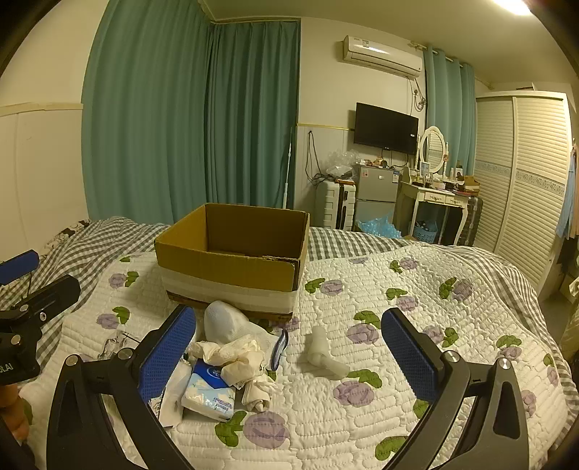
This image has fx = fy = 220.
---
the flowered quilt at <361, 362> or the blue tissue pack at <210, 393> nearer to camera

The blue tissue pack.

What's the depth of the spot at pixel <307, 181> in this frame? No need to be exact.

2.2 metres.

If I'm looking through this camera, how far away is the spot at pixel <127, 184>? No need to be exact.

0.9 metres.

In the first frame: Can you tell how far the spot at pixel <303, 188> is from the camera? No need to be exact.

2.2 metres.

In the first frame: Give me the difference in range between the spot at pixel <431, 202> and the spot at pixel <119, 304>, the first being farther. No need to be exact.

1.5 metres.

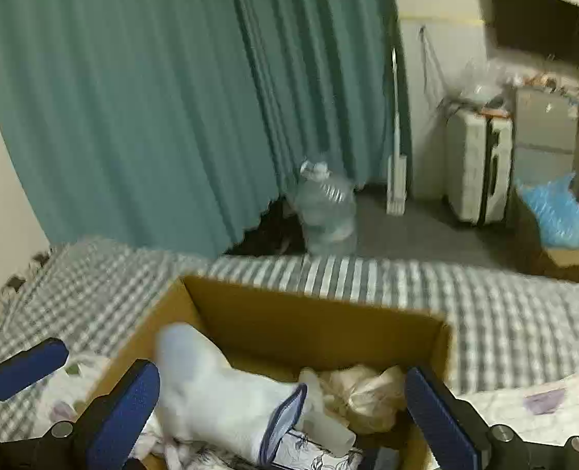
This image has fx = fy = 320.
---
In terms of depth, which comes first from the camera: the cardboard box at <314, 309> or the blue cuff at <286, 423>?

The blue cuff.

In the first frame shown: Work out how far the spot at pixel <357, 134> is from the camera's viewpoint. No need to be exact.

1.9 metres.

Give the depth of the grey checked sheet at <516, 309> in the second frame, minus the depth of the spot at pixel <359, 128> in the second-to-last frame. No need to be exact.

-1.6 metres.

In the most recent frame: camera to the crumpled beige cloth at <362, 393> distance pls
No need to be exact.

0.2 metres.

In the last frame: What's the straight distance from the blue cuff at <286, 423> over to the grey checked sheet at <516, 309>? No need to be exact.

0.3 metres.

